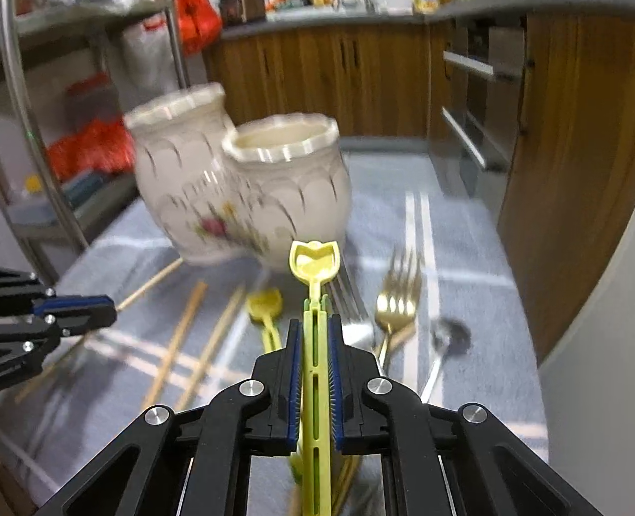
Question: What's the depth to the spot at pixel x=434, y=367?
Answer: That's 16.3 cm.

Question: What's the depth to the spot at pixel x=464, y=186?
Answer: That's 88.5 cm.

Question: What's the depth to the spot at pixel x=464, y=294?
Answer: That's 20.1 cm.

